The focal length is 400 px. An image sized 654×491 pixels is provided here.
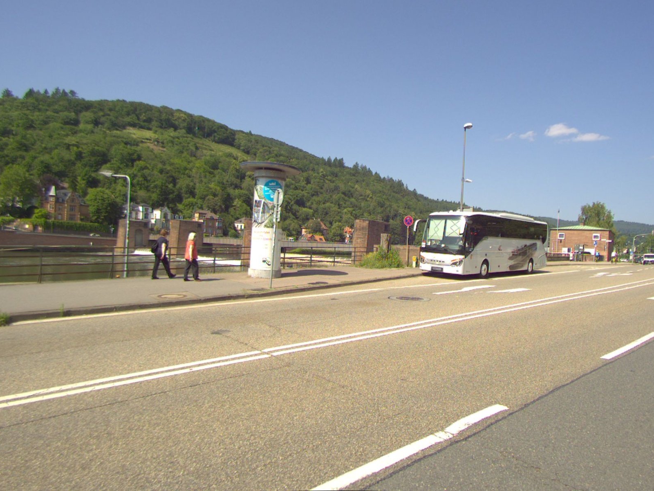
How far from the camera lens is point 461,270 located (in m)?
20.0

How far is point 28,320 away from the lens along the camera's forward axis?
26.7 ft

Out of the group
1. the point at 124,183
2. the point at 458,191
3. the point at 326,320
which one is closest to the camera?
the point at 326,320

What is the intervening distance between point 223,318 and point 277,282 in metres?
5.59

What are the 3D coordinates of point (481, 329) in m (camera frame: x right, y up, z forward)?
(2.95, -1.54, 7.56)

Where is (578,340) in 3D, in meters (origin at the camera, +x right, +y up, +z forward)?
(4.35, -1.57, 6.80)

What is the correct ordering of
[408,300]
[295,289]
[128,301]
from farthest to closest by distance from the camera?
[295,289] > [408,300] > [128,301]

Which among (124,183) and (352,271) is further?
(352,271)

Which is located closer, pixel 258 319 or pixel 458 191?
pixel 258 319

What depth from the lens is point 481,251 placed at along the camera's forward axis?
70.6 feet

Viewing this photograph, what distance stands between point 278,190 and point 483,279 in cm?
1123

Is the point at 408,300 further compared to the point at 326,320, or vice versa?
the point at 408,300

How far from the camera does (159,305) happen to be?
1016 cm

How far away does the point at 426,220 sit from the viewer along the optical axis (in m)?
21.6

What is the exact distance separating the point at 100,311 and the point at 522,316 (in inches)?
378

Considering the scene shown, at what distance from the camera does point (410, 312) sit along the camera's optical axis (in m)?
9.36

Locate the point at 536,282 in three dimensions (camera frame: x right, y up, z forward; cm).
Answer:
(957, -163, 1799)

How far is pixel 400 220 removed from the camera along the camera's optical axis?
2497cm

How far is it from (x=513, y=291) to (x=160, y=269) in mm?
12368

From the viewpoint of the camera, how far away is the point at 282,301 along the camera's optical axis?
11.3 meters

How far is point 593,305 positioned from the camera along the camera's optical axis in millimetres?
10970

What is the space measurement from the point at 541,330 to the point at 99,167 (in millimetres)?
15844

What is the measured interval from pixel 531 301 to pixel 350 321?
6.39 m
